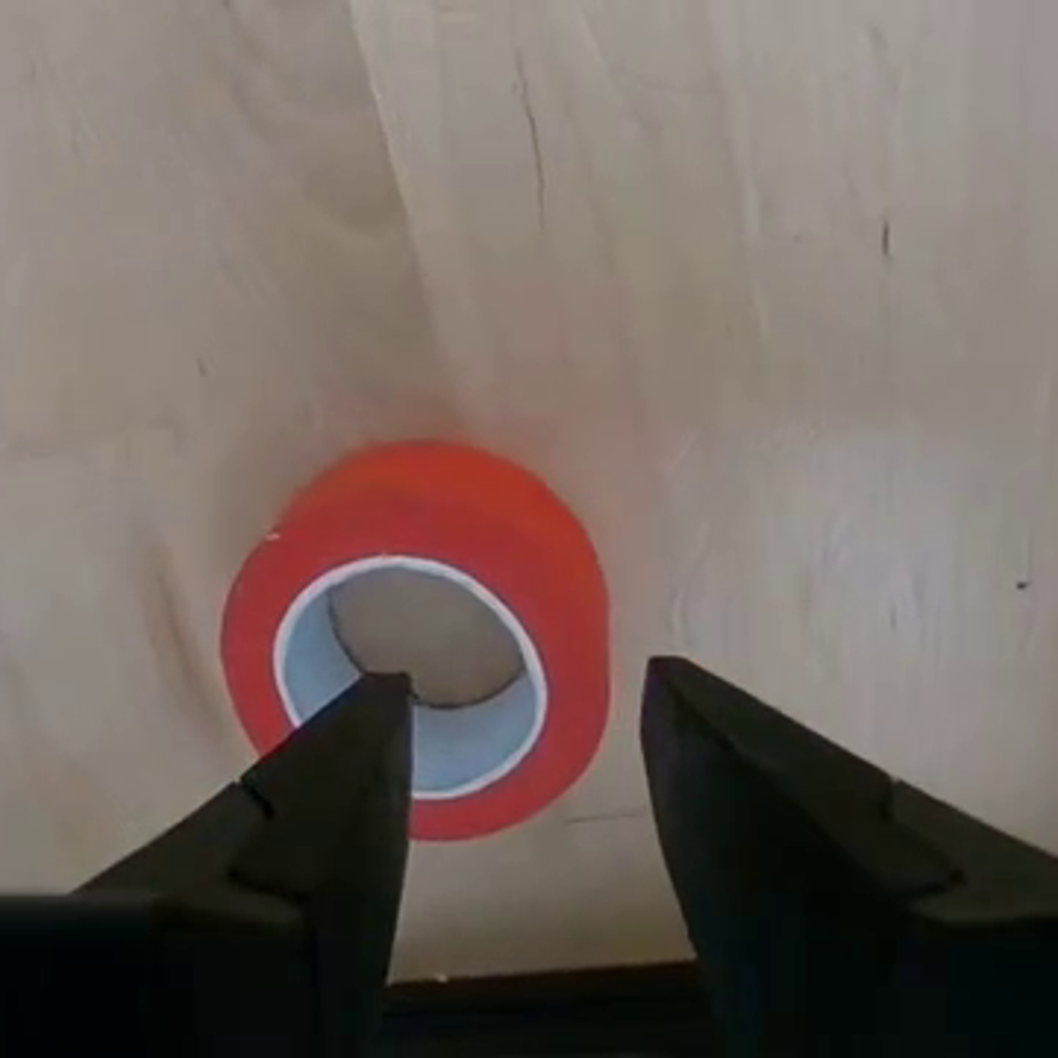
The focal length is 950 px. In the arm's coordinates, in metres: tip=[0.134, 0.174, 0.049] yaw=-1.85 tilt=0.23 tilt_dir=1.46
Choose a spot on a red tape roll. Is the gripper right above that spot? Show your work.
Red tape roll: at (433, 509)
Where the gripper would land: (544, 604)
Gap right in the picture ≈ -0.016 m
Gap up in the picture ≈ 0.012 m
Picture right, in the arm's axes = (cos(yaw), sin(yaw)) = (cos(-1.85), sin(-1.85)) = (-0.276, -0.961)
Picture up, in the arm's axes = (-sin(yaw), cos(yaw)) = (0.961, -0.276)
Move = gap right * picture right + gap up * picture up = -0.016 * (-0.276, -0.961) + 0.012 * (0.961, -0.276) = (0.016, 0.012) m
Target = tip + move = (0.134, 0.174) + (0.016, 0.012) = (0.150, 0.186) m
Length of the move = sqrt(0.016^2 + 0.012^2) = 0.02000 m
Lined up (within 0.02 m)? 0.02000 >= 0.02, so no
